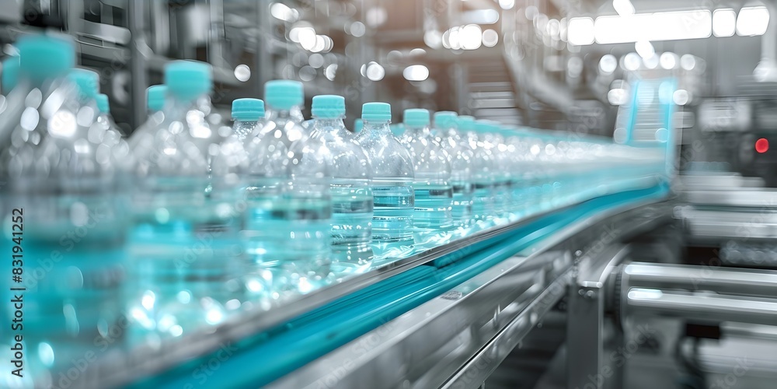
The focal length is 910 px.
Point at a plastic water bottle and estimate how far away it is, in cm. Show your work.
Location: (183, 217)
Edges: (179, 336), (186, 61)
Span in the image = √((186 − 179)² + (336 − 61)²) = 275 px
Actual span ≈ 19.1 cm
Distance from the camera = focal length × actual span / span in the image = 910 × 19.1 / 275 = 63.2 cm
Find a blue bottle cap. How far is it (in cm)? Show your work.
Location: (45, 57)
Edges: (19, 58), (74, 54)
Span in the image = √((74 − 19)² + (58 − 54)²) = 55 px
Actual span ≈ 3.1 cm
Distance from the camera = focal length × actual span / span in the image = 910 × 3.1 / 55 = 51.3 cm
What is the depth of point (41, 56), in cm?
49.4
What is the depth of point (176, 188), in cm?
64.8
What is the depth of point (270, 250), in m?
0.758
